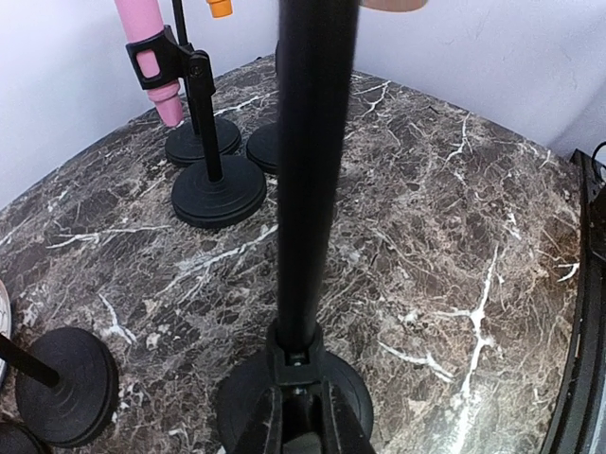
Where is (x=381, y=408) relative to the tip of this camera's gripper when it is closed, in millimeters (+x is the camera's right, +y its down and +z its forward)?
(62, 82, 121)

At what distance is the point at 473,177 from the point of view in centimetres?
39.2

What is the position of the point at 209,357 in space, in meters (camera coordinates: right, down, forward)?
(-0.069, 0.104, 0.243)

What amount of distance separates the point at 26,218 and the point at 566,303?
68.4 centimetres

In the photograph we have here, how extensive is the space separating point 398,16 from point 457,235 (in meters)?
0.509

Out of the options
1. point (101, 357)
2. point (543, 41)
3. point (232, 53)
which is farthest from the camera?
point (232, 53)

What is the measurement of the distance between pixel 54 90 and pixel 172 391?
0.476m

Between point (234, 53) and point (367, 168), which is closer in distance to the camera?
point (367, 168)

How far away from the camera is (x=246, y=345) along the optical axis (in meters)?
0.251

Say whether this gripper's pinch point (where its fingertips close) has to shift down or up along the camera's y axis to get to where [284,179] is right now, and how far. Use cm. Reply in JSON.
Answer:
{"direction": "up", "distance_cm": 6.2}

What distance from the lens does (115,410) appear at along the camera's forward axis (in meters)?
0.206

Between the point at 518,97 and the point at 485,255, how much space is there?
0.419 m

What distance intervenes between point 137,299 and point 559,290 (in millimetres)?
436

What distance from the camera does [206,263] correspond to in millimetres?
305

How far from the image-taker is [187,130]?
16.99 inches

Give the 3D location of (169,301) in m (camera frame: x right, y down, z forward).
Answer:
(-0.114, 0.067, 0.277)

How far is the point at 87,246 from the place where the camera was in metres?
0.319

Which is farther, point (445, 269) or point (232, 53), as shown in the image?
point (232, 53)

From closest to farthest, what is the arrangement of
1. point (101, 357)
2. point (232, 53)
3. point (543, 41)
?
point (101, 357) → point (543, 41) → point (232, 53)

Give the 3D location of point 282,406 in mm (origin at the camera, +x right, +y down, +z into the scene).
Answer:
(-3, 47, 77)

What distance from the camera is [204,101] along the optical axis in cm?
27.1

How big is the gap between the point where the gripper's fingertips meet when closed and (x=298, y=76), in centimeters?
9.1

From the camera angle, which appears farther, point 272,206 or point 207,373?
point 272,206

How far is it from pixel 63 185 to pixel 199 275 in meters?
0.290

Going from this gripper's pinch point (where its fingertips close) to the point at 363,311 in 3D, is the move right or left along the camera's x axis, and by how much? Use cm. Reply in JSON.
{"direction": "right", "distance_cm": 5.6}

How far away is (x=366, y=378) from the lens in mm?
230

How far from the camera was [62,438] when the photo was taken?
172 millimetres
